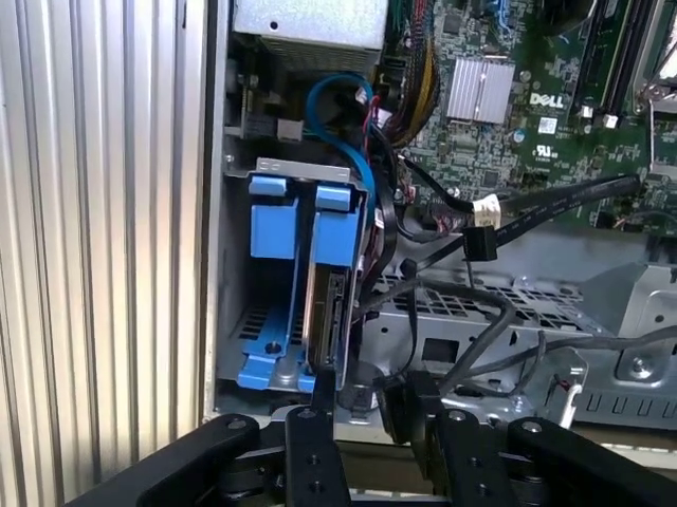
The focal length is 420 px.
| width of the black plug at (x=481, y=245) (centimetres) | 1.3 |
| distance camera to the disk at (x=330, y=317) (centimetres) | 22.3 |
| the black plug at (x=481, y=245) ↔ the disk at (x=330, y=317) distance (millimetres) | 93 |
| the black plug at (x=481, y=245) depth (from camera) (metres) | 0.163 |
